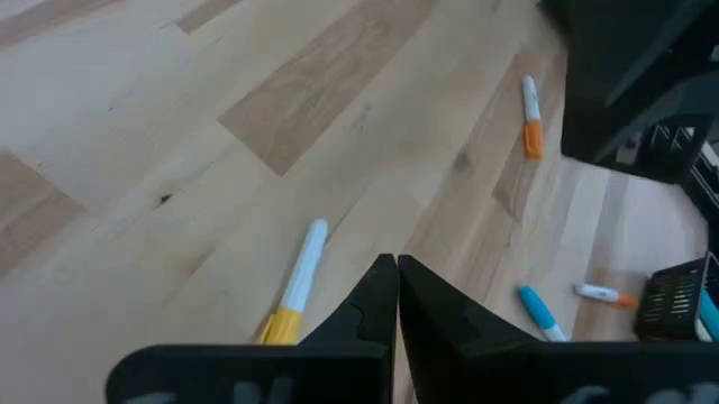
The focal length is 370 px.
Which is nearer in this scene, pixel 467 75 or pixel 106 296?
pixel 106 296

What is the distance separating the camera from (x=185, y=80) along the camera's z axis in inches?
7.52

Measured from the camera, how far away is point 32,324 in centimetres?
13.8

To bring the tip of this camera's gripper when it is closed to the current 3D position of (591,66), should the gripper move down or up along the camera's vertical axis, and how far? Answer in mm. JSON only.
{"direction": "up", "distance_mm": 62}

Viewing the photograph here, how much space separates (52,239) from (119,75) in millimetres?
82

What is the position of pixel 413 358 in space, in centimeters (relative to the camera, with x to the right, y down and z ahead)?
(1.2, 3.6, 8.5)

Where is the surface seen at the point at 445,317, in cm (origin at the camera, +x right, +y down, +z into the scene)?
(1.6, 2.1, 6.7)

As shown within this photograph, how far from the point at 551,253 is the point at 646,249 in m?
0.18

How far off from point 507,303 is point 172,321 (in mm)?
224

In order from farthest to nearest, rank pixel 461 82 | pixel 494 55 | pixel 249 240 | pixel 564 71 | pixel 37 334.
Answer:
pixel 564 71, pixel 494 55, pixel 461 82, pixel 249 240, pixel 37 334

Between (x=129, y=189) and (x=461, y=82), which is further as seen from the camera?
(x=461, y=82)

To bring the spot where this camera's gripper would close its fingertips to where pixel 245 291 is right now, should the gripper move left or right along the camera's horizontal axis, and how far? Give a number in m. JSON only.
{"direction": "left", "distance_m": 0.067}

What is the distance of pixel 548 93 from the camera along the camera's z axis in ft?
1.25

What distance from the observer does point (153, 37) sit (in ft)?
0.62

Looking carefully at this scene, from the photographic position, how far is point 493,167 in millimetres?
303

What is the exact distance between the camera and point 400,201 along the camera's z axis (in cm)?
24.4

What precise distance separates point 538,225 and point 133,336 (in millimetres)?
301

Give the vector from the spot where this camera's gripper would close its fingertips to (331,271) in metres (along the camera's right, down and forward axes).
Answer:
(-0.027, 0.019, 0.098)

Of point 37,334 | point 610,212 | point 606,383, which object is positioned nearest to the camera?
point 606,383

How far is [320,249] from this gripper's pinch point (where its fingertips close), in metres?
0.10

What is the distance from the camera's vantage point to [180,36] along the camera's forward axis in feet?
0.64

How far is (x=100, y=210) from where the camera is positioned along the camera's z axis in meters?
0.16

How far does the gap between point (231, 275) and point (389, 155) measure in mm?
128

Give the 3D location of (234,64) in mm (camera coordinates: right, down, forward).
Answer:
(-72, -80, 207)

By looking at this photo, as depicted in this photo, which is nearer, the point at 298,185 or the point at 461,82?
the point at 298,185

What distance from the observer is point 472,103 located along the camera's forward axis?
0.31 meters

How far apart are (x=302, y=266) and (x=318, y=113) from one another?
0.10 metres
